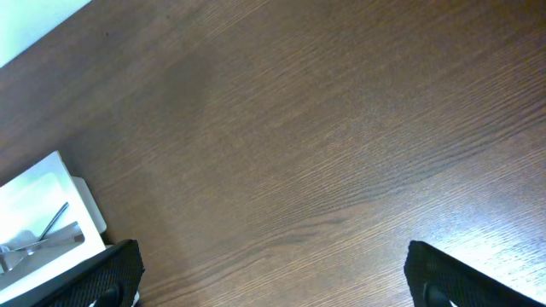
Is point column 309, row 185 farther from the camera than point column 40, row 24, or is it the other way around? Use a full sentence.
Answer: Out of point column 309, row 185 and point column 40, row 24, the one further from the camera is point column 40, row 24.
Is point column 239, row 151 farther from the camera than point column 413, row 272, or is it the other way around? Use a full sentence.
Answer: Out of point column 239, row 151 and point column 413, row 272, the one further from the camera is point column 239, row 151.
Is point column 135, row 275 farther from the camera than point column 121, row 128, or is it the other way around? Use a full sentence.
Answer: Out of point column 135, row 275 and point column 121, row 128, the one further from the camera is point column 121, row 128.
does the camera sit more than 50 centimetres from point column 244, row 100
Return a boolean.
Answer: False
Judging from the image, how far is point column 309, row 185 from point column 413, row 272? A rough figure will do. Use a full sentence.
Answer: The 3D distance between point column 309, row 185 and point column 413, row 272 comes to 24 centimetres.
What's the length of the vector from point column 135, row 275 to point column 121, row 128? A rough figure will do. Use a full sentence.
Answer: The vector from point column 135, row 275 to point column 121, row 128 has a length of 33 centimetres.
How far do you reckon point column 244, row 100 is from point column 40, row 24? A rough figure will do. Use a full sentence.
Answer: Going straight from point column 244, row 100 to point column 40, row 24 covers 31 centimetres.
